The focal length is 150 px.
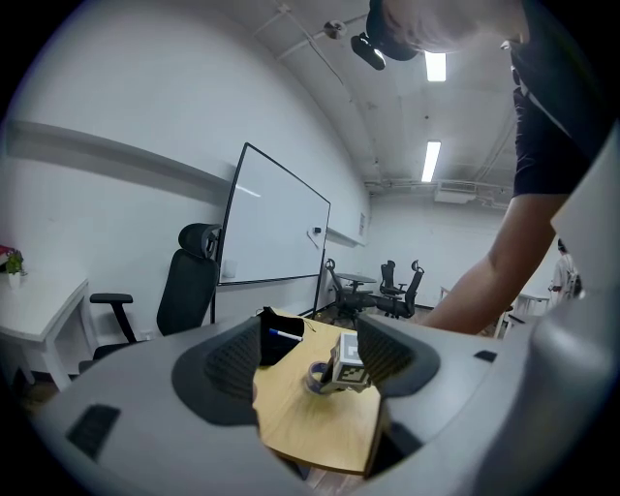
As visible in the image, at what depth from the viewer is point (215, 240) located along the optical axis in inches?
26.51

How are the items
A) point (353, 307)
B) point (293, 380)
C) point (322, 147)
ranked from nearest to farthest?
point (293, 380), point (322, 147), point (353, 307)

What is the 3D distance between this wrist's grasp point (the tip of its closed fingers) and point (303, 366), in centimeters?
43.2

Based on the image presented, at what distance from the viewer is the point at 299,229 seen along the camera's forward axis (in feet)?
4.299

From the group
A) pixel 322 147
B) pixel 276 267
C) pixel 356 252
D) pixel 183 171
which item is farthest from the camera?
pixel 356 252

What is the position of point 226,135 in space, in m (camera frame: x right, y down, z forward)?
(-0.570, -0.755, 0.757)

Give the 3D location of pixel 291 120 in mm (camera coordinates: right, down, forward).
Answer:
(-202, -1296, 1209)

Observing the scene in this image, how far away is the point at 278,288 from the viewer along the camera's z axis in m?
1.534

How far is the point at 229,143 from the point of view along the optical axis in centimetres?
79.0

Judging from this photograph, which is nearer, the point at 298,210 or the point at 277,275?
the point at 277,275

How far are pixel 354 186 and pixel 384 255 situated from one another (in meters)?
2.112

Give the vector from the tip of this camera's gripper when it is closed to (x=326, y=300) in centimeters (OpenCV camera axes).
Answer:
(28.9, 94.3, 248.0)

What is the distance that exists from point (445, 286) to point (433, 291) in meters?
0.331

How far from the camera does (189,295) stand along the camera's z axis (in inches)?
19.31

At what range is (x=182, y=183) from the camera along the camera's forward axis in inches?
27.67

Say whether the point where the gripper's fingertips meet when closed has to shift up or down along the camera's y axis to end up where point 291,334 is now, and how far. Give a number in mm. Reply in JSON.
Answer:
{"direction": "down", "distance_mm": 300}

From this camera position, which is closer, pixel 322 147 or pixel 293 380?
pixel 293 380

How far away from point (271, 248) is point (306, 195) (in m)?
0.616

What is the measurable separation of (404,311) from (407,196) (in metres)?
3.329

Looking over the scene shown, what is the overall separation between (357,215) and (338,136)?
169.7cm

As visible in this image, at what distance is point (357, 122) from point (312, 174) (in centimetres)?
124.3

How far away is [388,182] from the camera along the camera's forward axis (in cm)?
311.4

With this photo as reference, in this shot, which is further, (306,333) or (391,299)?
(391,299)

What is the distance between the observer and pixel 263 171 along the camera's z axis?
91.0 centimetres

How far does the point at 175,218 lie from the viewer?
0.707 metres

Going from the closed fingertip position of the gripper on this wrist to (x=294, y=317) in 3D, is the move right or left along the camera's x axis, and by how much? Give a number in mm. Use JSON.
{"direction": "left", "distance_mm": 92}

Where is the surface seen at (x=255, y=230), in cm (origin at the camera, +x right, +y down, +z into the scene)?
(-36.8, -11.2, 92.5)
